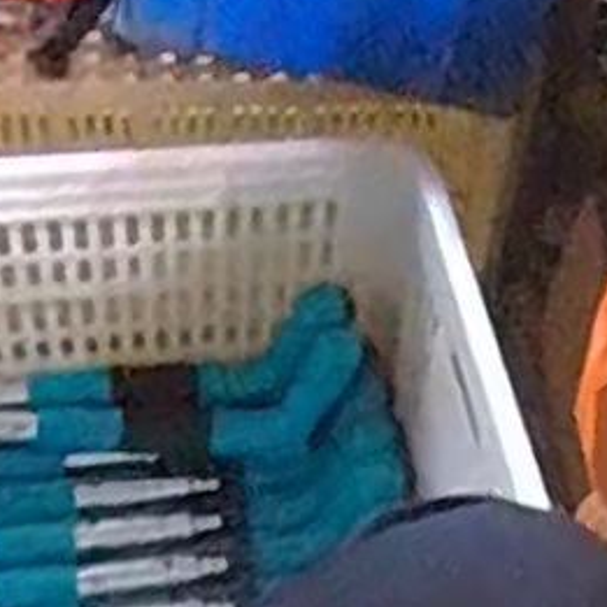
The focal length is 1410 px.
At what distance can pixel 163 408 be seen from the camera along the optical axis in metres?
1.060

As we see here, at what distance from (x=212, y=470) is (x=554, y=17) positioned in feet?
1.357

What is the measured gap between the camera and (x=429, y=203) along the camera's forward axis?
3.192 ft

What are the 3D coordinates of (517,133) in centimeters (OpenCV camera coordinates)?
(16.1, -12.7, 105.0)

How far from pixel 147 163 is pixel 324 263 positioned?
0.169 meters

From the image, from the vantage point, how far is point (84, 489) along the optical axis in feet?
3.377

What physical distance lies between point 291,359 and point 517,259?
208 millimetres

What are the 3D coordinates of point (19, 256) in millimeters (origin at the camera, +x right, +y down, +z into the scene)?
(-190, -31, 960)

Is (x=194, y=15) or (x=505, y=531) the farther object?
(x=194, y=15)

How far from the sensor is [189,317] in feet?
3.412

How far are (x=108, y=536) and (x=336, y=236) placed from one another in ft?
0.870

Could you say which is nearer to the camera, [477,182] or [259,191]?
[259,191]

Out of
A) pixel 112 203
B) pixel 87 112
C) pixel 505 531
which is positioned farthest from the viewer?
pixel 87 112

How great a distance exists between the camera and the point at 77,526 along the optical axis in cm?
100.3

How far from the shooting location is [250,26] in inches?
39.95

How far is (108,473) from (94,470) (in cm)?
1.0

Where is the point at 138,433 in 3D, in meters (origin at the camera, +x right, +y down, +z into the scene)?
(-0.121, 0.096, 1.057)

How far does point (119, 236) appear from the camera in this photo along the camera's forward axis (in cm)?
95.9

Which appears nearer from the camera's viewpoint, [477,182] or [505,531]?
[505,531]

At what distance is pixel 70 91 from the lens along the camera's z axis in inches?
41.20

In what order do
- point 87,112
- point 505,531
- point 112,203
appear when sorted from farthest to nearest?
point 87,112
point 112,203
point 505,531

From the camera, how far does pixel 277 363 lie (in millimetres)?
1040

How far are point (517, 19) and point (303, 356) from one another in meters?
0.286
